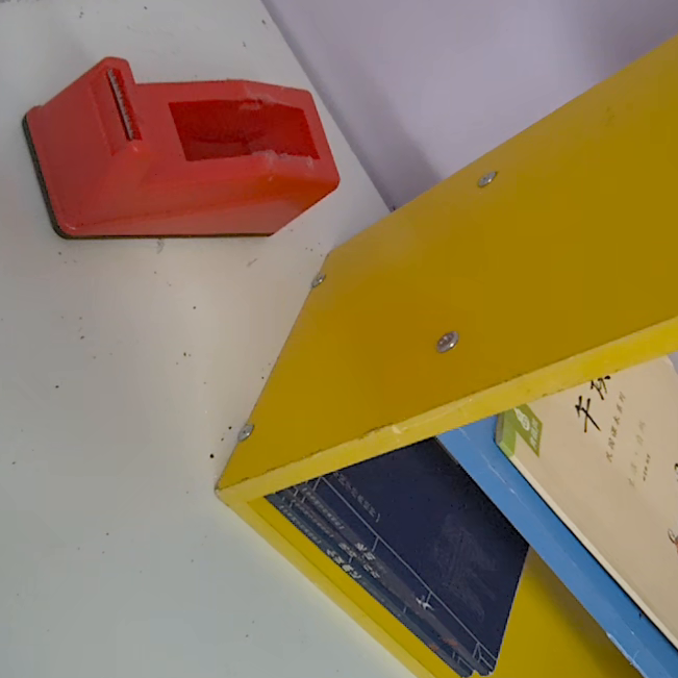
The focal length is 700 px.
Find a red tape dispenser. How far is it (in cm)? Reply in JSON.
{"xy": [158, 159], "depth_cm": 32.8}
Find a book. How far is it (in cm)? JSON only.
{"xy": [401, 520], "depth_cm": 40.5}
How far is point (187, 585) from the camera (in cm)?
33.8
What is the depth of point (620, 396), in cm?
38.8
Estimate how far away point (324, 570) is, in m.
0.386
